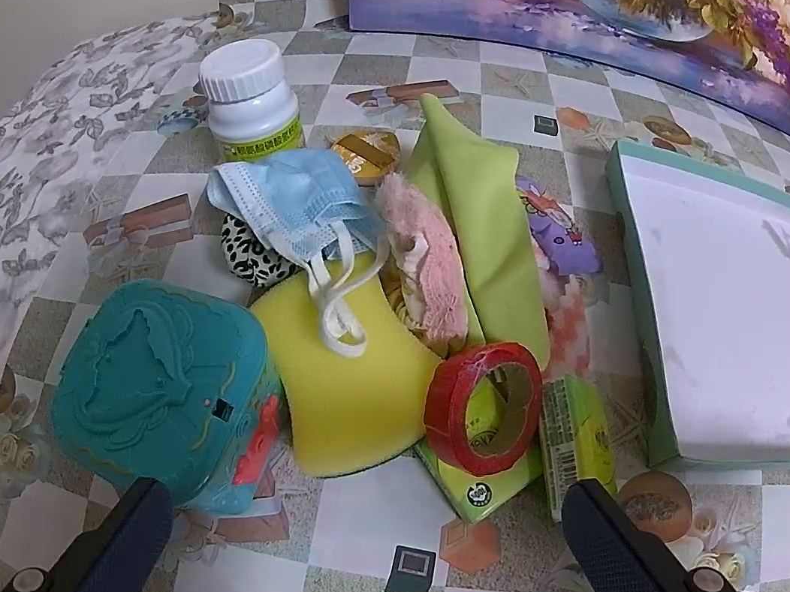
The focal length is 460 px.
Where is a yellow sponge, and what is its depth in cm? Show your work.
Position in the image: (348, 383)
Edges: (283, 386), (423, 344)
Size in pixels = √((423 - 283)² + (386 - 344)²) = 146 px
Real size ≈ 6.2 cm
Depth = focal length · real size / size in pixels = 460 · 6.2 / 146 = 19.5 cm
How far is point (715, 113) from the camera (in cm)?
34.1
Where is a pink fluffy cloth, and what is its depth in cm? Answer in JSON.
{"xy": [433, 258], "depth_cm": 18.2}
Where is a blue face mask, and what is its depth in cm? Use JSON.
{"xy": [296, 203], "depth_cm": 21.9}
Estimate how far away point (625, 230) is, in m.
0.258
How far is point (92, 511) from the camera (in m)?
0.217
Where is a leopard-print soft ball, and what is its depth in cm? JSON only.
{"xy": [247, 263], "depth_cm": 23.4}
